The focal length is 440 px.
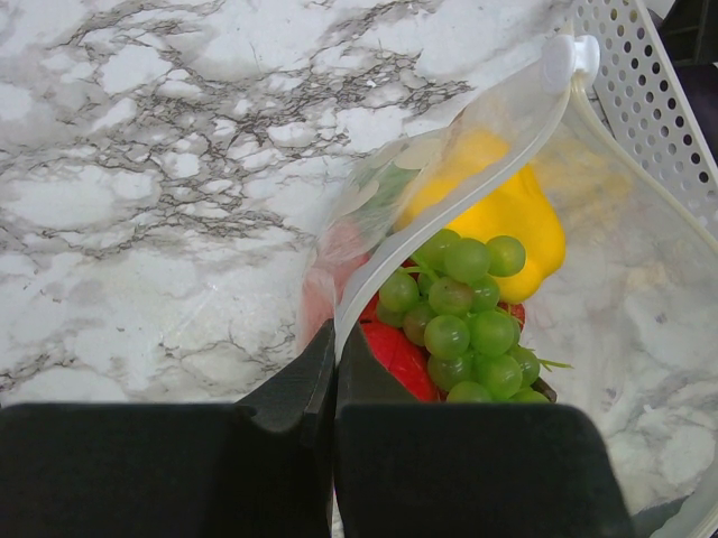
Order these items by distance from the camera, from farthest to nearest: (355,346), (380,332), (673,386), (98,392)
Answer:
(673,386)
(98,392)
(380,332)
(355,346)

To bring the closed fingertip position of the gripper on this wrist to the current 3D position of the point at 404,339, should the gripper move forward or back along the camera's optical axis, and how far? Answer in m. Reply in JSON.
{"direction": "forward", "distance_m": 0.069}

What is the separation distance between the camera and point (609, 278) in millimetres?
372

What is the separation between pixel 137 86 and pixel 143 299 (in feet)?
0.59

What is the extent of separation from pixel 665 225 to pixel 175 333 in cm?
41.0

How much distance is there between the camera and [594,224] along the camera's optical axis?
378mm

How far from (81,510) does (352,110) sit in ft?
1.25

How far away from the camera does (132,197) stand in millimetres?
352

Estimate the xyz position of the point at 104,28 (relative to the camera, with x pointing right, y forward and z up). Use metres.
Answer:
(-0.221, 0.371, 0.210)

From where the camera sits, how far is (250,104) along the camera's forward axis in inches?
14.61

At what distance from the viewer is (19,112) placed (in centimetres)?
35.5

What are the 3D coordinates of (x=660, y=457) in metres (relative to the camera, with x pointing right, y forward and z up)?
(0.241, 0.352, -0.149)

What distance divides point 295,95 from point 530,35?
0.736 feet

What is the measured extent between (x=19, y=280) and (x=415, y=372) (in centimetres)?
31.9

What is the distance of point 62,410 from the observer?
0.109 ft

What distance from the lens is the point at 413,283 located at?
224mm

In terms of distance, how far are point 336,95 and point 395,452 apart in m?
0.39

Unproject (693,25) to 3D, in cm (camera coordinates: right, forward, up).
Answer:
(24.0, 31.6, 18.1)

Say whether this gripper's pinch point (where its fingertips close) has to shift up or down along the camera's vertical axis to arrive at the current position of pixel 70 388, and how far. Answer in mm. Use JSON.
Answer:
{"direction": "down", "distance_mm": 67}

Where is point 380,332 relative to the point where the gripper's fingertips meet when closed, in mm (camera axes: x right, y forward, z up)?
(16, 66, -9)

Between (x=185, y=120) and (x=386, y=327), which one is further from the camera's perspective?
(x=185, y=120)

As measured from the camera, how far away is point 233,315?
0.34 meters

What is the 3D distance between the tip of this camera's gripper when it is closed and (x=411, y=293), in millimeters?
78

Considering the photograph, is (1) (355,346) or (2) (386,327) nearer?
(1) (355,346)

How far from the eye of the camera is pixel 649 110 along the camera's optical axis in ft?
1.12

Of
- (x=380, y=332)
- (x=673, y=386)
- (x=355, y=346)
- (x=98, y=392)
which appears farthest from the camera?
(x=673, y=386)

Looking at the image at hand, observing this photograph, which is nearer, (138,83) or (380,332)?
(380,332)
